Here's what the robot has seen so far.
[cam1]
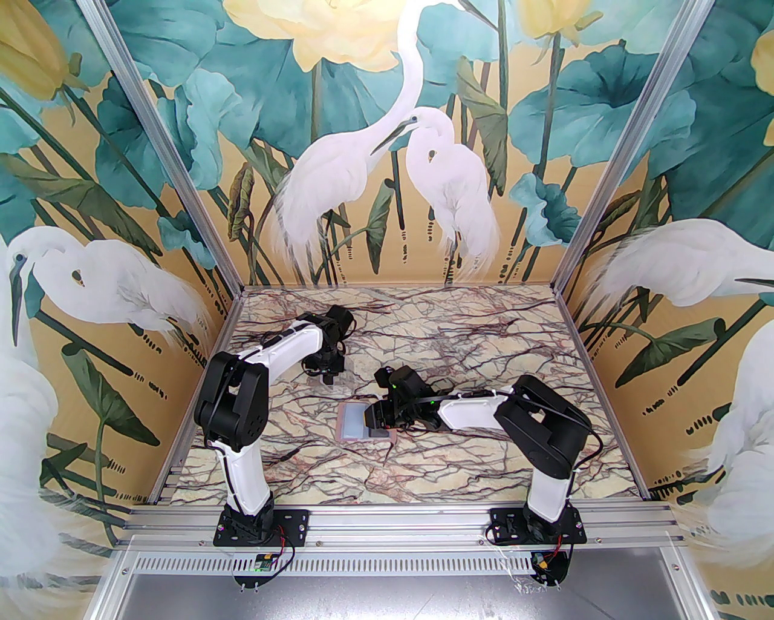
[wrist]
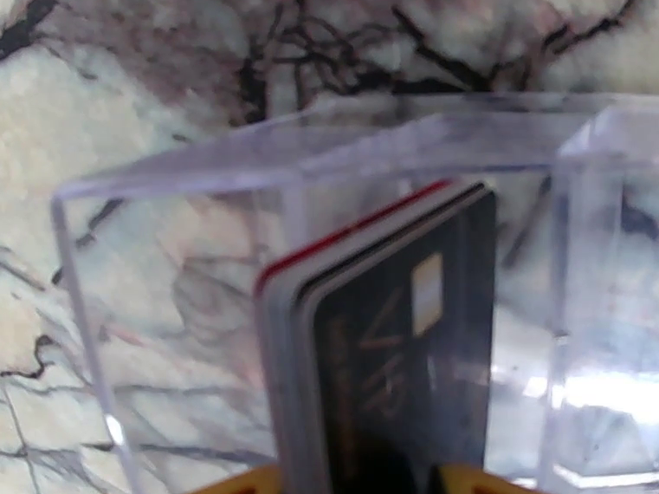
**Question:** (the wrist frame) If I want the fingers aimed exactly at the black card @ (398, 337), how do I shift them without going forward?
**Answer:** 10 millimetres to the right / 31 millimetres up

